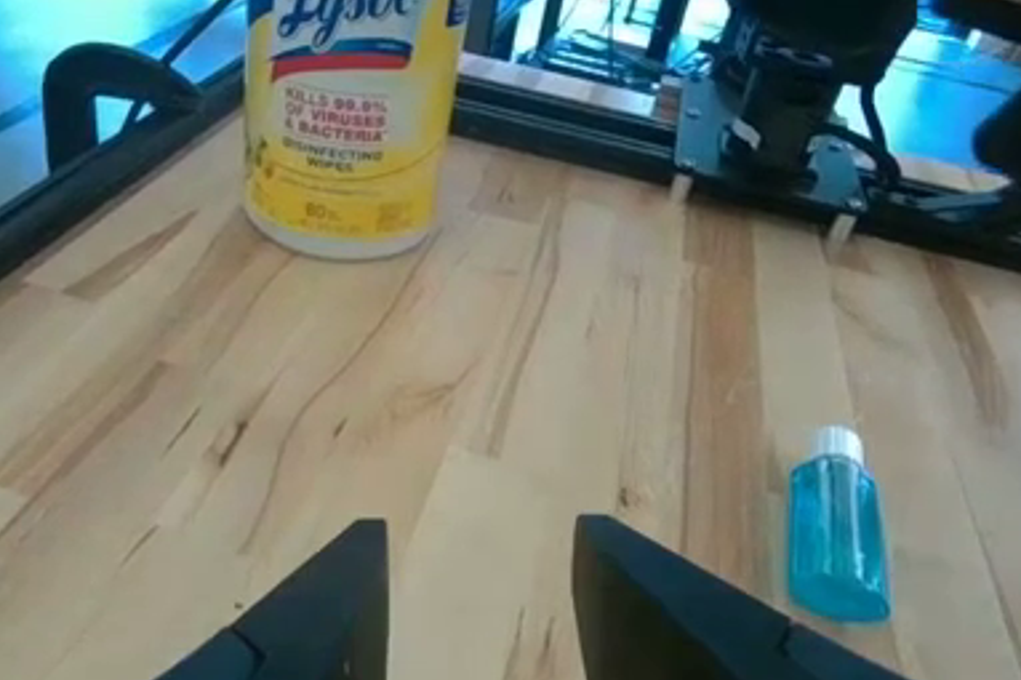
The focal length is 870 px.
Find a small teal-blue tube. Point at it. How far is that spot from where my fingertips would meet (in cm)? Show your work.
Where the fingertips would meet: pixel (490, 550), depth ≈ 11.0 cm
Small teal-blue tube: pixel (841, 524), depth ≈ 32.1 cm
Forward = object depth − fingertip depth = 32.1 − 11.0 = 21.1 cm
Right of the fingertips ≈ 15.1 cm
Down from the fingertips ≈ 2.7 cm
Distance = √(forward² + right² + down²) = √(21.1² + 15.1² + 2.7²) = 26.1 cm
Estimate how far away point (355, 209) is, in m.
0.438
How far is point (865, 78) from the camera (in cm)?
51.6
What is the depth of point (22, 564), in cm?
28.4
